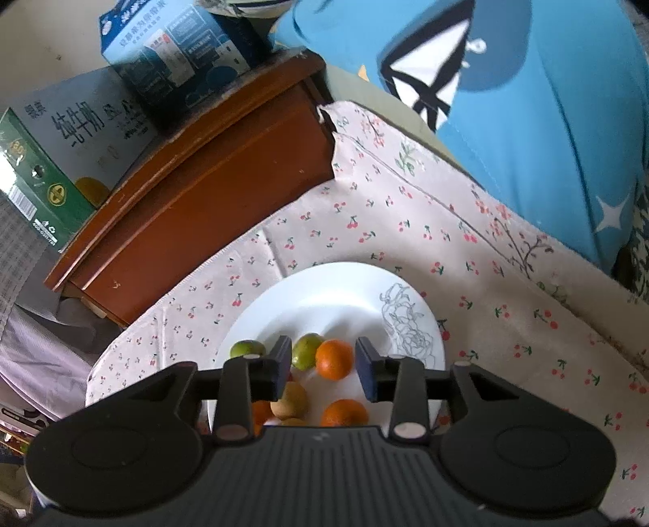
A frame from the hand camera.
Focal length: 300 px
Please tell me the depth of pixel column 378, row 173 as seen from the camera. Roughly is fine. 28 cm
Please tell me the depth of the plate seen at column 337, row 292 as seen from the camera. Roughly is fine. 26 cm
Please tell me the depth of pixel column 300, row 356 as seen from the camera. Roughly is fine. 22 cm
